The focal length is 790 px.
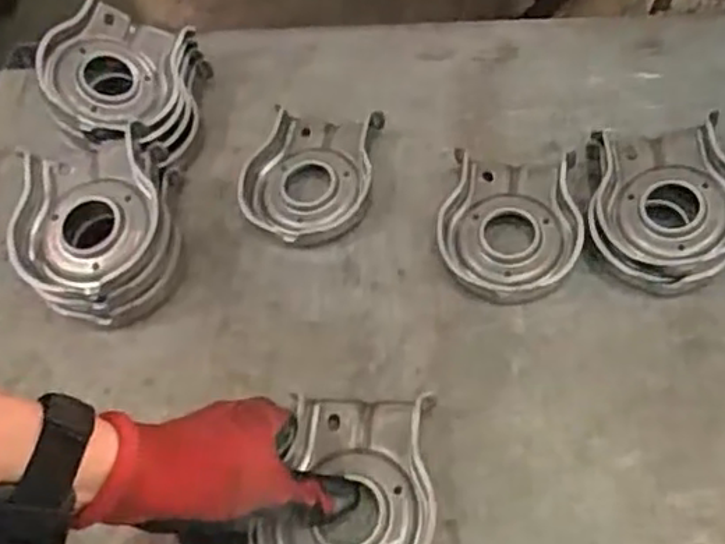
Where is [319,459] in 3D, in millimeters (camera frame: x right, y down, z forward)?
(-25, 115, 510)

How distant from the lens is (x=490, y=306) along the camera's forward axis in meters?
0.558

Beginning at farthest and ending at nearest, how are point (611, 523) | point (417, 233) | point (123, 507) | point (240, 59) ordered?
point (240, 59)
point (417, 233)
point (611, 523)
point (123, 507)

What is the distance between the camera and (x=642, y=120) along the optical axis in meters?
0.630

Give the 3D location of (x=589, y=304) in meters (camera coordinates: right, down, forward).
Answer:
(0.161, 0.023, 0.552)

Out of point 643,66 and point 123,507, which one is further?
point 643,66

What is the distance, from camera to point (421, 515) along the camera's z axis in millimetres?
478

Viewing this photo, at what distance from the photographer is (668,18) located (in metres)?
0.719

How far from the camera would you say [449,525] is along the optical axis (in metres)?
0.488

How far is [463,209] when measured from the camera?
597 millimetres

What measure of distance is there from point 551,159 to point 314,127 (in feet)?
0.664

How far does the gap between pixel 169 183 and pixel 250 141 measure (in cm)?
8.1

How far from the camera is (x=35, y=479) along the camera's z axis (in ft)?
1.218

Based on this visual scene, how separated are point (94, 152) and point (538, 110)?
1.186 ft

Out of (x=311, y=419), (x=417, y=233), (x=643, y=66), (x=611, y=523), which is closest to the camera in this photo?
(x=611, y=523)

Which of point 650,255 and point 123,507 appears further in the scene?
point 650,255

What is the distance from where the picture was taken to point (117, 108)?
640mm

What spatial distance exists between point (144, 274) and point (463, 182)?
0.239 meters

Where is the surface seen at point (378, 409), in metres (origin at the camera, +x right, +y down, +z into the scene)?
(0.012, 0.088, 0.524)

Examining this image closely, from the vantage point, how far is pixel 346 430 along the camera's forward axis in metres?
0.519

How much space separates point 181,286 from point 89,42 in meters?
0.222

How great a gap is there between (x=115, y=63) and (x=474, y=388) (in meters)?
0.398
